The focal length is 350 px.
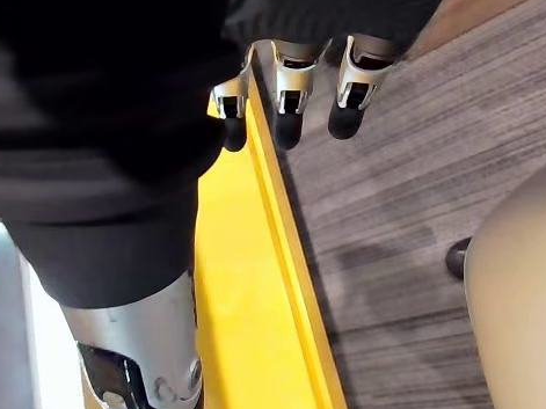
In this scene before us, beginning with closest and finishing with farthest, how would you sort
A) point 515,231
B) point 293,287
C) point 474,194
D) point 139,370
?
point 139,370, point 515,231, point 293,287, point 474,194

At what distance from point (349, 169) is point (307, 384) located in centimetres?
38.1

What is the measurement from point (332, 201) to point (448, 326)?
0.271m

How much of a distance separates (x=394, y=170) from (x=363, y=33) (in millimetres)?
584

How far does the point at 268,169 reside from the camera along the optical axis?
51.1 centimetres

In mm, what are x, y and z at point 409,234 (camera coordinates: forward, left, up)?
(608, -223, -50)

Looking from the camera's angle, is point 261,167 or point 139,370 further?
point 261,167

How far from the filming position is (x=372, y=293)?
24.25 inches

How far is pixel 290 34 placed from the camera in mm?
73

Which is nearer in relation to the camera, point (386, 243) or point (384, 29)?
point (384, 29)

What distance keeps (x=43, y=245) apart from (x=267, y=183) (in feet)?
1.507

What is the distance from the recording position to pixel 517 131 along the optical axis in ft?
1.867

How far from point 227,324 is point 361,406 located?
0.288 meters

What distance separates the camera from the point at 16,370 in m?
0.761

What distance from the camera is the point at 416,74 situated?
0.644 metres

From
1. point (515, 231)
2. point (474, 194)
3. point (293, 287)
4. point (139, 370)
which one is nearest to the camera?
point (139, 370)

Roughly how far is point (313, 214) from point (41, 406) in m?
0.762

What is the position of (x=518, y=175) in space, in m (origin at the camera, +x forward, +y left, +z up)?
(0.561, -0.355, 0.041)

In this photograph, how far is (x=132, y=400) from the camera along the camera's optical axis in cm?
6.3

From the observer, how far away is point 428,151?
61.7 cm

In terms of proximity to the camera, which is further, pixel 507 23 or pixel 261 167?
pixel 507 23

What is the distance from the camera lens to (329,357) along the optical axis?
1.514 ft

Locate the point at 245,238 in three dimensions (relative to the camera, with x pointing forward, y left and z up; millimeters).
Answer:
(499, 39, -47)
